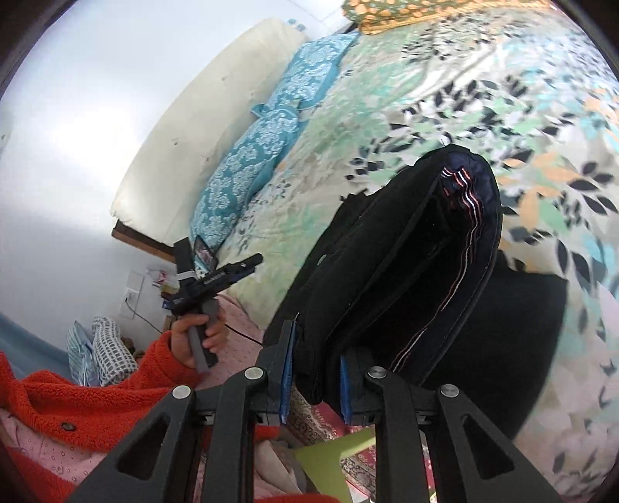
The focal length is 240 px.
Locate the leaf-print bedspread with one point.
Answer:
(444,96)

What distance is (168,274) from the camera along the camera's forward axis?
4.170 feet

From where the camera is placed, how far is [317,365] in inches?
3.66

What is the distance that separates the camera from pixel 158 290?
4.066 ft

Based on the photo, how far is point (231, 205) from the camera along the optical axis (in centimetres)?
80.4

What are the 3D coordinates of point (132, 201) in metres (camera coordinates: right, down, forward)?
(-0.799, -0.287, 0.804)

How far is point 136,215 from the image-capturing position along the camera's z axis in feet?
2.724

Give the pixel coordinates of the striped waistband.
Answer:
[462, 181]

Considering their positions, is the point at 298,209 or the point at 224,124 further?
the point at 224,124

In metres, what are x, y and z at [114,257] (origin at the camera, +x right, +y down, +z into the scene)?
(-1.132, -0.050, 1.006)

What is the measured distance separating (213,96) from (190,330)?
3.683ft

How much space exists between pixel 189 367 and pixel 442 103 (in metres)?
0.659

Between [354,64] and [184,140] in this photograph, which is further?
[184,140]

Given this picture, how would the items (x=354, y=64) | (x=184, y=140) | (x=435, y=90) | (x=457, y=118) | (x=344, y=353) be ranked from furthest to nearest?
(x=184, y=140), (x=354, y=64), (x=435, y=90), (x=457, y=118), (x=344, y=353)

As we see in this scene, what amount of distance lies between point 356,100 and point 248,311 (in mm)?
659

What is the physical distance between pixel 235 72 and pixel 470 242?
1.382 metres

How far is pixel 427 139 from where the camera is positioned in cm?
33.6

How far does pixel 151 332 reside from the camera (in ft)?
3.994

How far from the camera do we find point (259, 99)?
99.9cm
